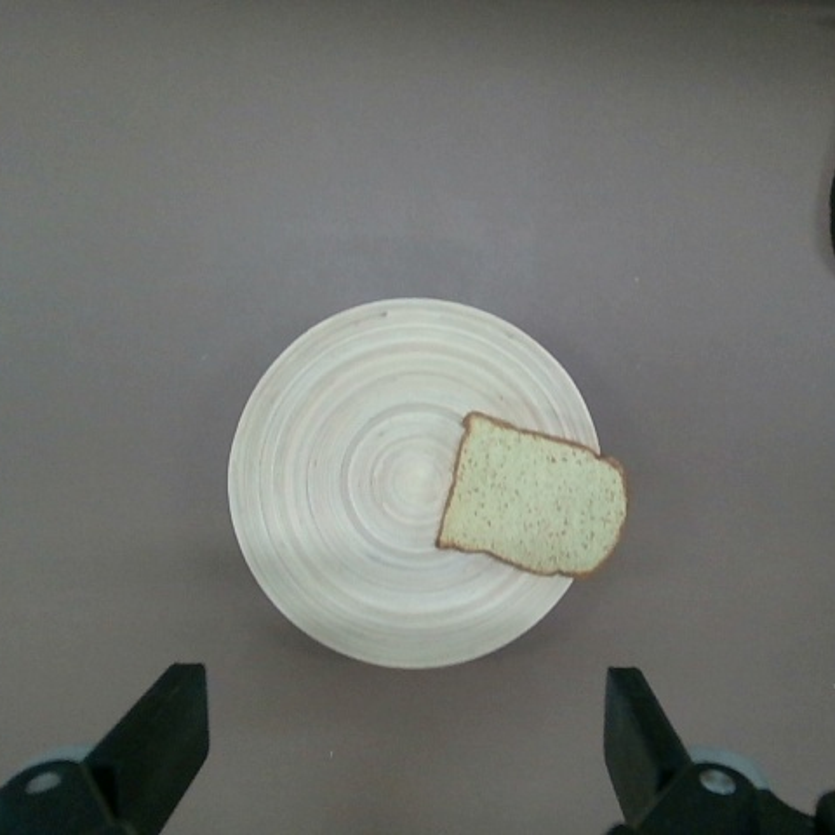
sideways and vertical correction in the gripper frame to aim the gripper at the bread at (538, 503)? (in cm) Move the gripper 7.8 centimetres right and 3.3 centimetres down.
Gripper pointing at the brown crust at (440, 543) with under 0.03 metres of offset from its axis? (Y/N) N
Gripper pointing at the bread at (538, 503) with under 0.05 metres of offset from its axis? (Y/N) N
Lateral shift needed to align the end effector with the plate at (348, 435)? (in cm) 7.6 centimetres left or so.
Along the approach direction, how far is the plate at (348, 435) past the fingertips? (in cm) Roughly 39.9 centimetres ahead of the tips.
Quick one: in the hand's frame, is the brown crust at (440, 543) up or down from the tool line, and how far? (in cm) Shift 6.9 centimetres down.
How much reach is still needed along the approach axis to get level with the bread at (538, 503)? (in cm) Around 37.4 centimetres to go.
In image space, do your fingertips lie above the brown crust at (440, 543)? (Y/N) N.
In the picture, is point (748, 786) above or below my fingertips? In the picture, point (748, 786) is below the fingertips.
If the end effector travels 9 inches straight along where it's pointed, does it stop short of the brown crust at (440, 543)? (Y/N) Y
